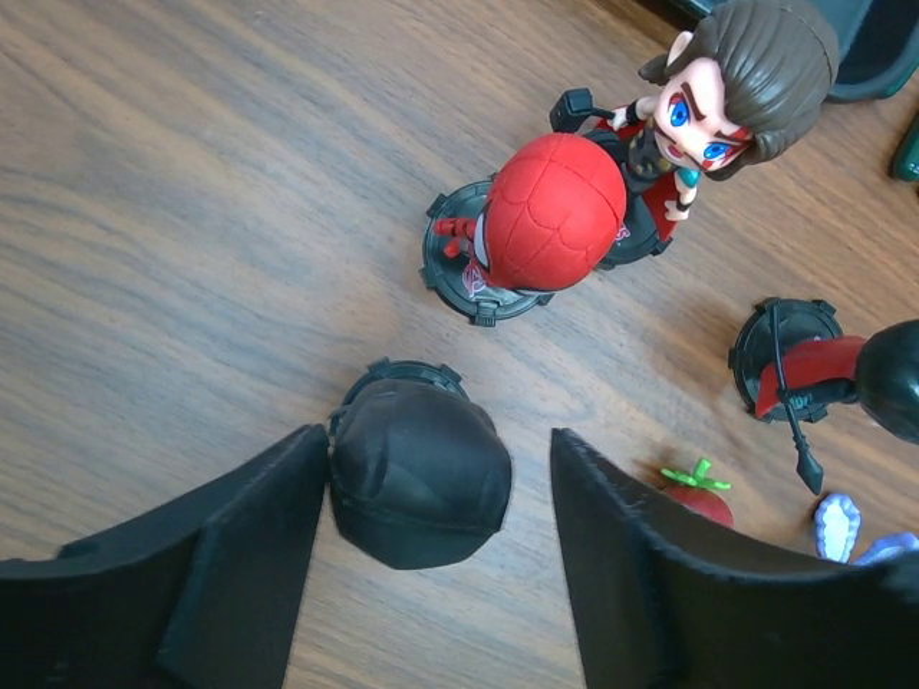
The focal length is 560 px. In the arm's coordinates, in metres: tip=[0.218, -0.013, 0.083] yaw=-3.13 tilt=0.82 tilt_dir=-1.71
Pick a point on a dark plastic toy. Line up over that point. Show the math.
Dark plastic toy: at (422, 472)
Going straight down, the gripper lands at: (437, 441)
Error right in the image: about -0.006 m
Error up in the image: about -0.002 m
Image right, in the arm's axes = (cos(yaw), sin(yaw)) = (cos(-3.13), sin(-3.13)) = (-1.000, -0.012)
Image up, in the arm's axes = (-sin(yaw), cos(yaw)) = (0.012, -1.000)
Move = error right * image right + error up * image up = -0.006 * (-1.000, -0.012) + (-0.002) * (0.012, -1.000) = (0.006, 0.002) m
Target = tip + move = (0.218, -0.013) + (0.006, 0.002) = (0.224, -0.011) m
Distance to move = sqrt(0.006^2 + 0.002^2) = 0.006 m
Lined up before moving (within 0.02 m)? 0.006 < 0.02, so yes
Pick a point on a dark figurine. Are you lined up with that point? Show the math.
Dark figurine: at (793, 359)
Going straight down, the gripper lands at: (437, 441)
Error right in the image: about 0.149 m
Error up in the image: about 0.019 m
Image right, in the arm's axes = (cos(yaw), sin(yaw)) = (cos(-3.13), sin(-3.13)) = (-1.000, -0.012)
Image up, in the arm's axes = (-sin(yaw), cos(yaw)) = (0.012, -1.000)
Move = error right * image right + error up * image up = 0.149 * (-1.000, -0.012) + 0.019 * (0.012, -1.000) = (-0.149, -0.021) m
Target = tip + move = (0.218, -0.013) + (-0.149, -0.021) = (0.069, -0.034) m
Distance to move = sqrt((-0.149)^2 + (-0.021)^2) = 0.150 m
Lined up (within 0.02 m)? 0.150 >= 0.02, so no
